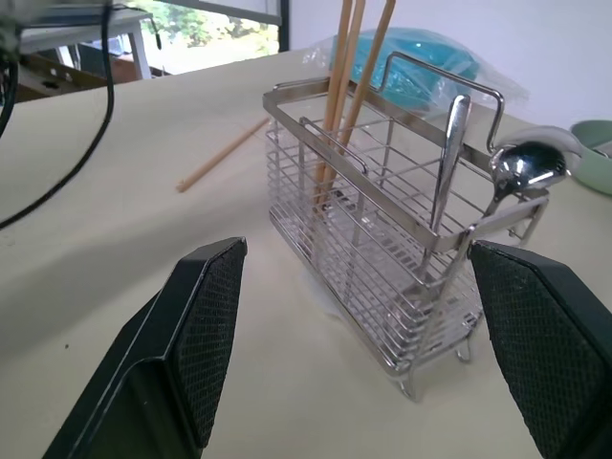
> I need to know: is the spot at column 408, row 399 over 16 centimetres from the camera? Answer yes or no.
Yes.
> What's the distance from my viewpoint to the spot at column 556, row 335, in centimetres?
Approximately 6.6 centimetres.
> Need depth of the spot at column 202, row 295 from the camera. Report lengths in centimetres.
6.9 centimetres from the camera.
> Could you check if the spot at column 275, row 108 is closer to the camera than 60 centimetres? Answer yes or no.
Yes.
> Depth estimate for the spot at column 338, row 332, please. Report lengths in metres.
The spot at column 338, row 332 sits about 0.290 metres away.
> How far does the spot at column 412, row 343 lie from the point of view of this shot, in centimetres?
The camera is 25.4 centimetres from the spot at column 412, row 343.
